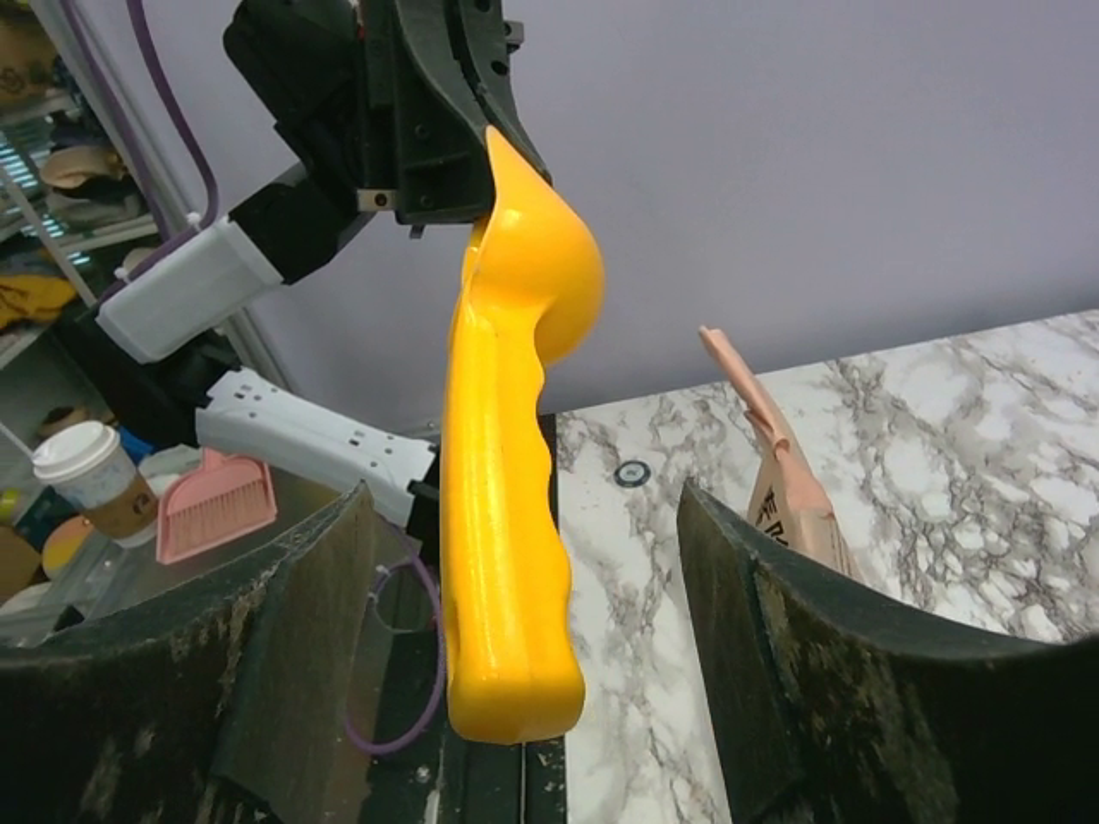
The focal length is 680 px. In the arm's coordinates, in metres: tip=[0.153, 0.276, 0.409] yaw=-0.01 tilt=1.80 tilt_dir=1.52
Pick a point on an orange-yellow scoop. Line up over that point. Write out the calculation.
Orange-yellow scoop: at (533, 270)
Spot straight below the gripper: (526, 504)
Offset right in the picture ≈ 0.004 m
Offset up in the picture ≈ 0.068 m
Picture right, in the arm's axes = (cos(yaw), sin(yaw)) = (cos(-0.01), sin(-0.01)) = (1.000, -0.010)
Picture up, in the arm's axes = (-sin(yaw), cos(yaw)) = (0.010, 1.000)
Move = offset right × picture right + offset up × picture up = 0.004 × (1.000, -0.010) + 0.068 × (0.010, 1.000) = (0.005, 0.068) m
Goal = tip + move = (0.153, 0.276) + (0.005, 0.068) = (0.158, 0.344) m
Distance to move = √(0.005² + 0.068²) = 0.068 m
Lined up before the move (within 0.02 m)? 0.068 ≥ 0.02, so no
